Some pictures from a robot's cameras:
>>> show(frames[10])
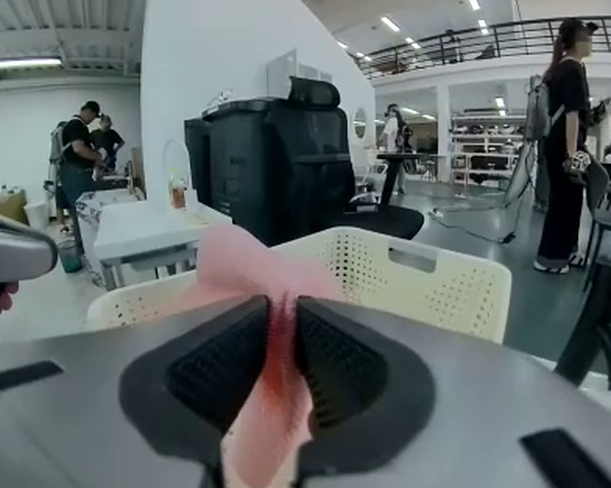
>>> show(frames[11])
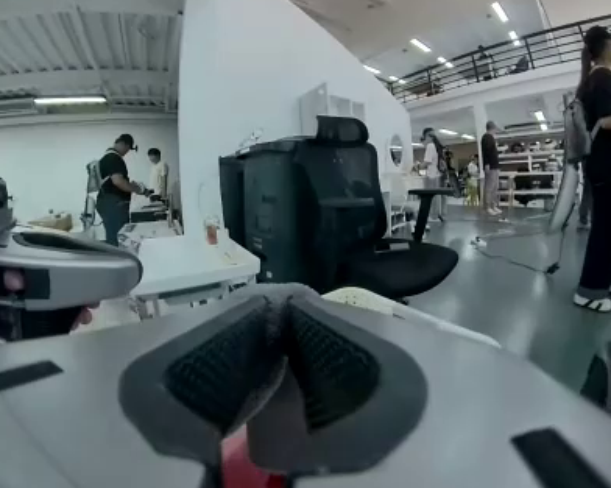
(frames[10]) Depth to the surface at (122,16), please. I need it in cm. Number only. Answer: 142
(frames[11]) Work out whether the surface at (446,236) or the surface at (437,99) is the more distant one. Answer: surface at (437,99)
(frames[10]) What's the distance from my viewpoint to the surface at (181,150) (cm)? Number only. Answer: 125
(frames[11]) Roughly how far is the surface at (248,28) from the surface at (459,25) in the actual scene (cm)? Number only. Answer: 573
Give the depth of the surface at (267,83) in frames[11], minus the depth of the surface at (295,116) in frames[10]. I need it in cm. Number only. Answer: 112
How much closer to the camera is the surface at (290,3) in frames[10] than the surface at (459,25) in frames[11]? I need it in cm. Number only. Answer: 159
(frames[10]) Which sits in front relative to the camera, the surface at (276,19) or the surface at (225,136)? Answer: surface at (225,136)
